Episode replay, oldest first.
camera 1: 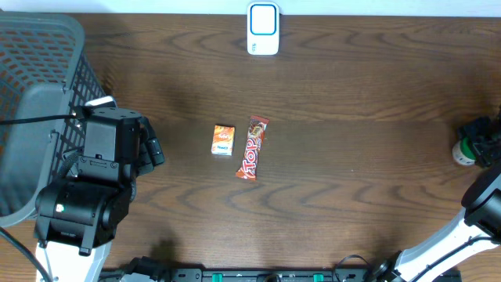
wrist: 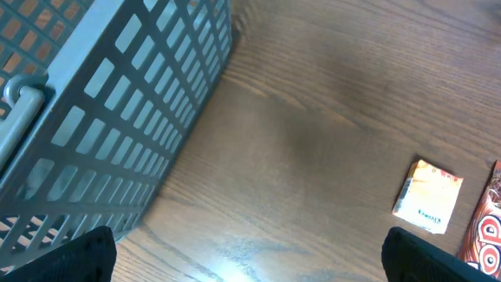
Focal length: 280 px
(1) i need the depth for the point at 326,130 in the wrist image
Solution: Approximately 39.7 centimeters
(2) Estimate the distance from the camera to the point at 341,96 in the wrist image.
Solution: Approximately 40.8 centimeters
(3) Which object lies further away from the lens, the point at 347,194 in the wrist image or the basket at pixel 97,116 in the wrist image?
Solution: The point at 347,194 in the wrist image
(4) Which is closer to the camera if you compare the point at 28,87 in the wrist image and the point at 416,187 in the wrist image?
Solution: The point at 28,87 in the wrist image
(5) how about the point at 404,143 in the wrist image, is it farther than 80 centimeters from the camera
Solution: No
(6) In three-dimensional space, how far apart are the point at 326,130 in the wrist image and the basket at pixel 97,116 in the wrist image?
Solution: Approximately 29.5 centimeters
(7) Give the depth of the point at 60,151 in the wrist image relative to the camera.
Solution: Approximately 17.1 centimeters
